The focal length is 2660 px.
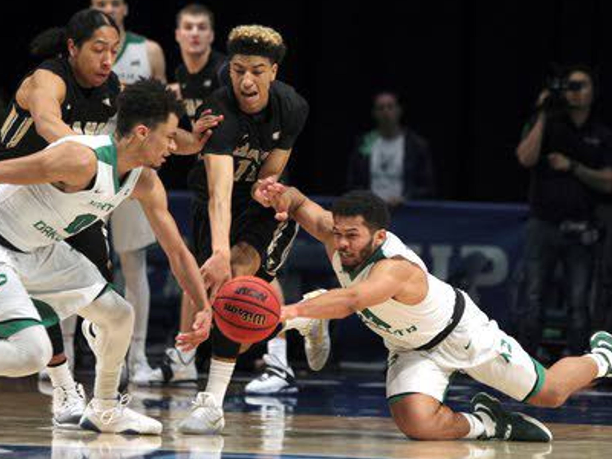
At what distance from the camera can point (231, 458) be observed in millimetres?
9863

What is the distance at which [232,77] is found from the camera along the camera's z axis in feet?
42.6

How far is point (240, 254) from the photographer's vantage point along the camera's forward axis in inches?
522

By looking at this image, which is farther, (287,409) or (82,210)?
(287,409)

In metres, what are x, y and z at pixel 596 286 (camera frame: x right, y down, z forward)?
(1.89, 0.37, 17.29)

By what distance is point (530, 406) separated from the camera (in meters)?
14.1

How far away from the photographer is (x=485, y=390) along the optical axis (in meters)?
15.7

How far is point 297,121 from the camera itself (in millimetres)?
13326

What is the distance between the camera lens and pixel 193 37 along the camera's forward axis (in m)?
16.0

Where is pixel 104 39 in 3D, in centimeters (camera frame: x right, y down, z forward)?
(-95, -89, 1248)

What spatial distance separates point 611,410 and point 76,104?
3.28 metres

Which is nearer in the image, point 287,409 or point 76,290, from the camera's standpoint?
point 76,290

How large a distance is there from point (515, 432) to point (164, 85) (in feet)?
6.95

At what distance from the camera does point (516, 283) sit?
17716 millimetres

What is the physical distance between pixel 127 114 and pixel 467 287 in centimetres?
729

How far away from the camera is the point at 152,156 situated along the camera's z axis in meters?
10.8

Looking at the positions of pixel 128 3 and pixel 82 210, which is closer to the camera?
pixel 82 210

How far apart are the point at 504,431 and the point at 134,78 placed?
4.99 meters

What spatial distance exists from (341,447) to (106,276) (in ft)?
8.18

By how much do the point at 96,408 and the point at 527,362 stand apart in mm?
1990

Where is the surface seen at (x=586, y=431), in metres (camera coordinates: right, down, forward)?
(1.28, 0.92, 12.13)

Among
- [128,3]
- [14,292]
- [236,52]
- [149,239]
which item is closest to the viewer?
[14,292]

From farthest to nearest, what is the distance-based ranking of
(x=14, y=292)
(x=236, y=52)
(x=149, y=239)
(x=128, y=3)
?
(x=128, y=3) > (x=149, y=239) > (x=236, y=52) > (x=14, y=292)
